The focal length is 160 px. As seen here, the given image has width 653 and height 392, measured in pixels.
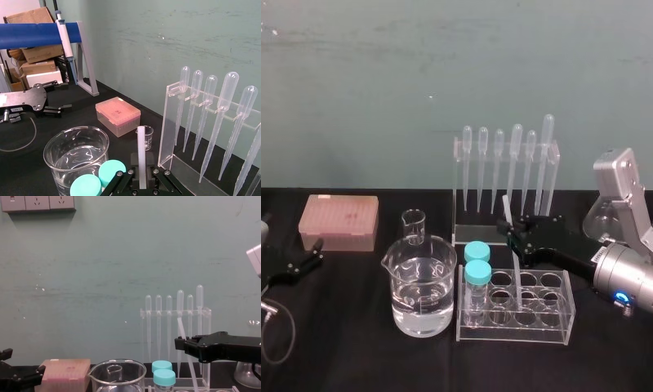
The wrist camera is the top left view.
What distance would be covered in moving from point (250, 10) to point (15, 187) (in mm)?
741

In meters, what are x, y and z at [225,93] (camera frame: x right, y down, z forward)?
(0.116, -0.009, 0.198)

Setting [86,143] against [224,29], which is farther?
[224,29]

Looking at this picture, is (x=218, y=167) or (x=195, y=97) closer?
(x=195, y=97)

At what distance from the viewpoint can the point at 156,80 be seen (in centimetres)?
87.2

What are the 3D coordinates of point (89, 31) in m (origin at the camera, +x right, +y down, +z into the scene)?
(-0.345, -0.558, 1.295)

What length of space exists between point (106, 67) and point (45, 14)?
34.26 inches

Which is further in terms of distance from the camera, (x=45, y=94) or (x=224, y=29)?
(x=224, y=29)

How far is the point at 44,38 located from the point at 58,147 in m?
0.410

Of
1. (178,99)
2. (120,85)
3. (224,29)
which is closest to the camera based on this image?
(178,99)

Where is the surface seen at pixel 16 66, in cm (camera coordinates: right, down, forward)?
(-157.0, -46.3, 215.3)

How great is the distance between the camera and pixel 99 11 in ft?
3.558

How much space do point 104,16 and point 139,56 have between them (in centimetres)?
40.3

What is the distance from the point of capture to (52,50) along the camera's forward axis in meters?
1.688

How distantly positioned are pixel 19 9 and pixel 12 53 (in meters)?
0.669

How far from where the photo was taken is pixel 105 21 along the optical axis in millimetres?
1073

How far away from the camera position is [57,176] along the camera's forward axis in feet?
0.721

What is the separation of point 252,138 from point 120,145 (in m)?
0.496

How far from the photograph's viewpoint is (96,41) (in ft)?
4.125

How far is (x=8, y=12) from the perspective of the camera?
1998 millimetres

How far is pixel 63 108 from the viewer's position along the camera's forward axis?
0.361 metres

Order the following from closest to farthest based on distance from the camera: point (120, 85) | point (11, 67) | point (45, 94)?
1. point (45, 94)
2. point (120, 85)
3. point (11, 67)

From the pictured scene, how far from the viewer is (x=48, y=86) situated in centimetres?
39.4
